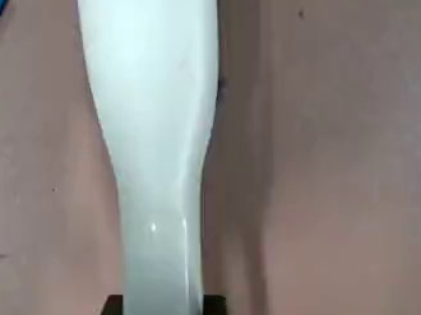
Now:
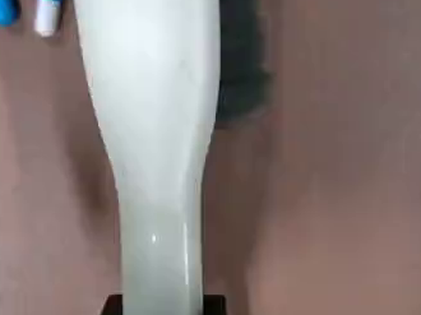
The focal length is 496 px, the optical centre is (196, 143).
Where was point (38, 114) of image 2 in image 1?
out of view
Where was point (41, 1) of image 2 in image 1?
out of view
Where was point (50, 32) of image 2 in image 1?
out of view
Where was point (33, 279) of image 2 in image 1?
out of view
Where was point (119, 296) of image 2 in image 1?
on the gripper
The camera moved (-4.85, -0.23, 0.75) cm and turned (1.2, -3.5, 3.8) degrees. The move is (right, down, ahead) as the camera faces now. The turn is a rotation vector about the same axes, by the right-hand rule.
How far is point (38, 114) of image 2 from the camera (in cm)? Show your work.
Match in image 1: out of view, so can't triangulate
Depth by eye ≈ 17.0 cm
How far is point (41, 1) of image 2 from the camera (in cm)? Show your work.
Match in image 1: out of view, so can't triangulate
Depth by eye ≈ 15.9 cm
